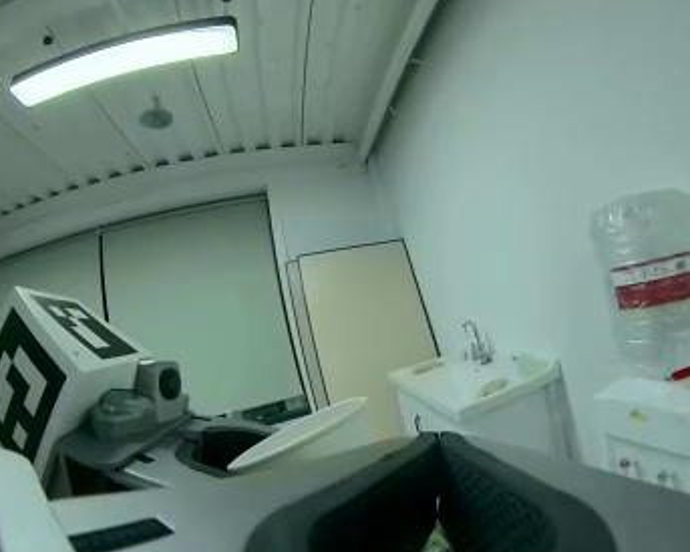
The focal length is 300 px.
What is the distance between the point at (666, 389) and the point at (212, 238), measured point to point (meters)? 3.23m
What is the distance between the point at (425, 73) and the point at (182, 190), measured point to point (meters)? 2.35m
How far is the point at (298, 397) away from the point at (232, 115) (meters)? 2.37m
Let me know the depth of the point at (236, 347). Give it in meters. 2.69m
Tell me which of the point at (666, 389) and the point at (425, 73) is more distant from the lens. the point at (425, 73)
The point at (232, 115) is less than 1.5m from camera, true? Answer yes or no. no
